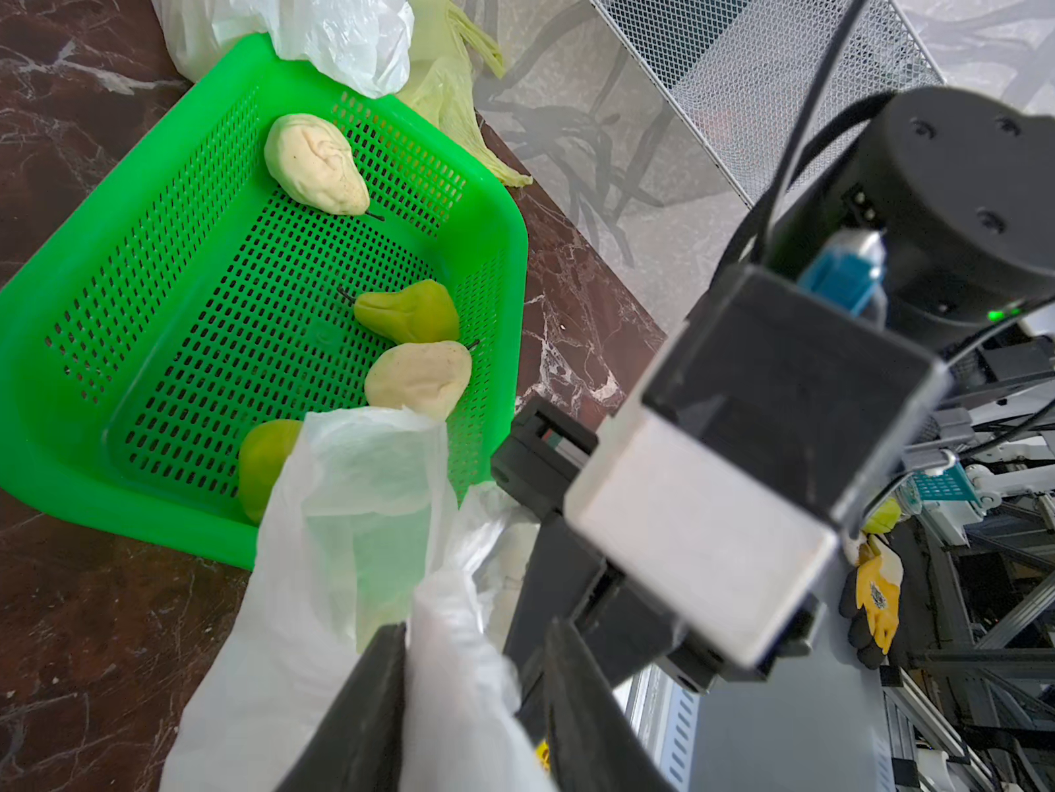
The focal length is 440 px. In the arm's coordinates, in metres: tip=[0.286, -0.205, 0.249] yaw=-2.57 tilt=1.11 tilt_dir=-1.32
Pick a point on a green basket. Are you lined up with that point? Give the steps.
Green basket: at (173, 328)
Where the gripper would land if it went straight down: (477, 644)
Offset right in the picture ≈ -0.108 m
Offset up in the picture ≈ 0.192 m
Picture right, in the arm's axes = (cos(yaw), sin(yaw)) = (cos(-2.57), sin(-2.57)) = (-0.841, -0.541)
Picture up, in the arm's axes = (-sin(yaw), cos(yaw)) = (0.541, -0.841)
Move = offset right × picture right + offset up × picture up = -0.108 × (-0.841, -0.541) + 0.192 × (0.541, -0.841) = (0.195, -0.103) m
New position = tip + move = (0.286, -0.205) + (0.195, -0.103) = (0.481, -0.308) m
Distance to move = √(0.195² + (-0.103)²) = 0.221 m
Lined up (within 0.02 m)? 0.221 ≥ 0.02, so no
